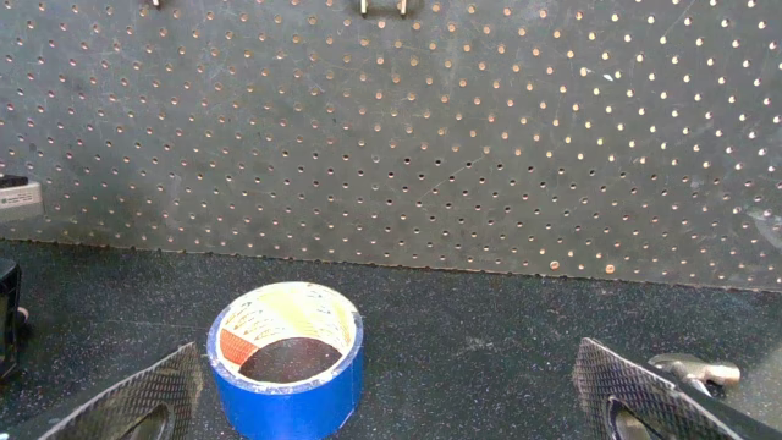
Give the vertical distance between the gripper's pointing direction and the tape roll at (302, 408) in the hand-mounted camera view.
A: up: 115 millimetres
B: down: 115 millimetres
B

Give me the side offset to the pegboard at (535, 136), measured from the fingertips.
A: left: 114 millimetres
B: right: 114 millimetres
B

By how much, and which way, is the tape roll off to the side of the gripper?
A: right: 48 millimetres
B: left: 48 millimetres
B

How far should I advance the hand so its fingertips are level with the pegboard?
A: 507 millimetres
B: 246 millimetres
B

Along the gripper's forward direction, how far do the fingertips have left to the tape roll?
A: 98 millimetres
B: 141 millimetres
C: 68 millimetres
C

